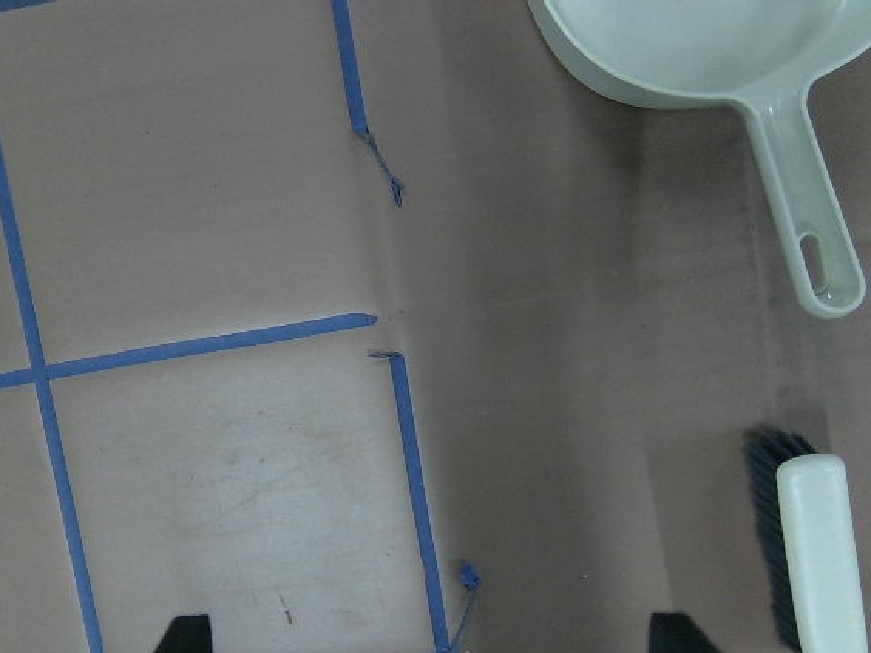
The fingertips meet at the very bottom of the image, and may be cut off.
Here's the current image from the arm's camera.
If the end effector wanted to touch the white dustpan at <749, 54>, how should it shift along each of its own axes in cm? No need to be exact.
For the jaws to reach the white dustpan at <749, 54>, they need to travel 22 centimetres to the right, 22 centimetres up and 32 centimetres forward.
